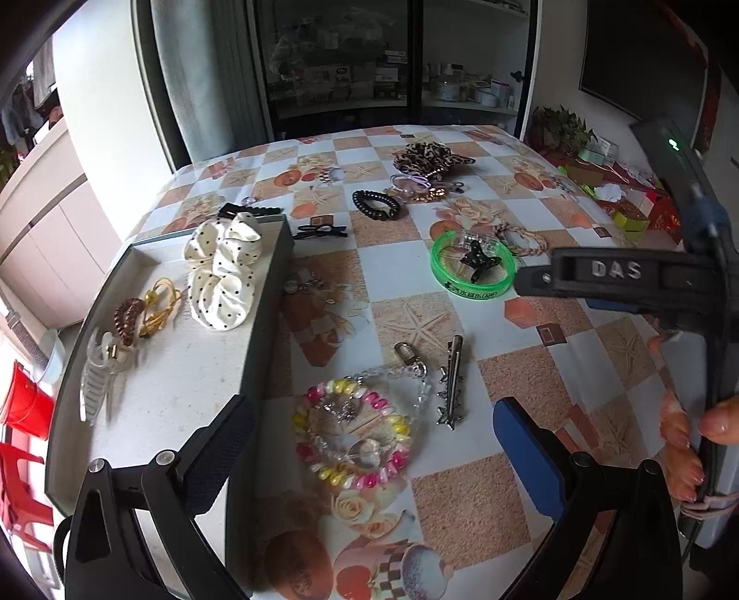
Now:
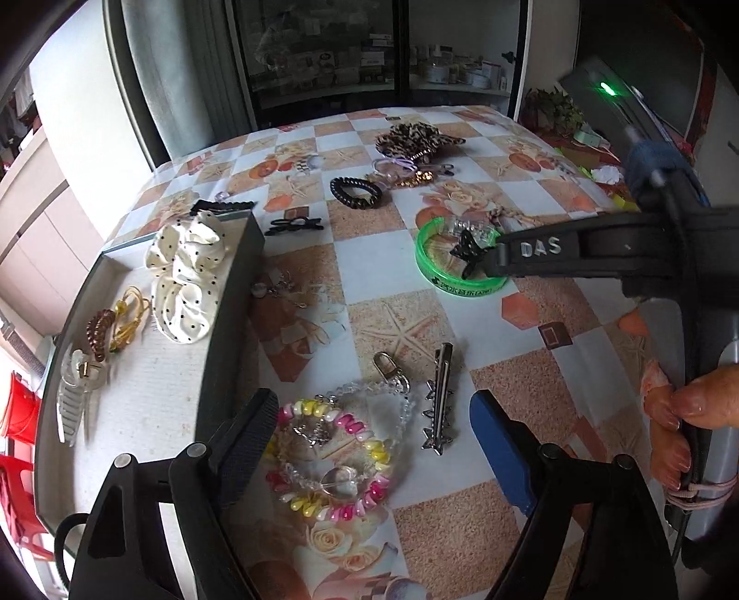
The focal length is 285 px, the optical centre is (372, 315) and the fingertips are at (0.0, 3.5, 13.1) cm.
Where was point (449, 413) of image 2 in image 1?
[460, 395]
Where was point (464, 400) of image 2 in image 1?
[474, 386]
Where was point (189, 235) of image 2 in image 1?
[229, 232]
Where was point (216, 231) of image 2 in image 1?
[256, 230]
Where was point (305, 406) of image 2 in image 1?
[337, 384]
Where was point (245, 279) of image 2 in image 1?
[281, 276]
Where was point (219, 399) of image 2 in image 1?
[255, 380]
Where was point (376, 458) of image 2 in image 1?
[398, 430]
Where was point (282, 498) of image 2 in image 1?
[311, 468]
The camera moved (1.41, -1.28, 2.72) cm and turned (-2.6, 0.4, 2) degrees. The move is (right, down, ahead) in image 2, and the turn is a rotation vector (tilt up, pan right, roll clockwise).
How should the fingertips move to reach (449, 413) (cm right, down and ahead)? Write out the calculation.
Same point in image 1: (460, 395)
Lens distortion: small
With the camera's turn undone = (460, 395) rotated by (2.6, -0.4, -2) degrees = (459, 378)
Shift in y = 378 - 413 = -35 px
Pixels from centre = 378 - 315 = 63 px
Depth = (focal length * move down - pixels from centre * move ahead) / shift = (285 * (-1.28) - 63 * 2.72) / (-35) = (-364.8 - 171.36) / (-35) = -536.16 / (-35) = 15.3 cm
Right of the camera ≈ 4.4 cm
Down from the camera ≈ 5.7 cm
Offset = (right, down, depth) - fingertips = (4.4, 5.7, 15.3) - (0.0, 3.5, 13.1) = (4.4, 2.2, 2.2) cm
Would closing now pinch that exact spot? no
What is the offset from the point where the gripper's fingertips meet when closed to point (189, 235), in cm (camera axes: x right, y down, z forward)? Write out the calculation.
Same point in image 1: (229, 232)
Lens distortion: too large to triangulate
Estimated depth ≈ 16.2 cm
Right of the camera ≈ -12.7 cm
Down from the camera ≈ -5.6 cm
Offset = (right, down, depth) - fingertips = (-12.7, -5.6, 16.2) - (0.0, 3.5, 13.1) = (-12.7, -9.1, 3.1) cm
Would closing now pinch that exact spot? no
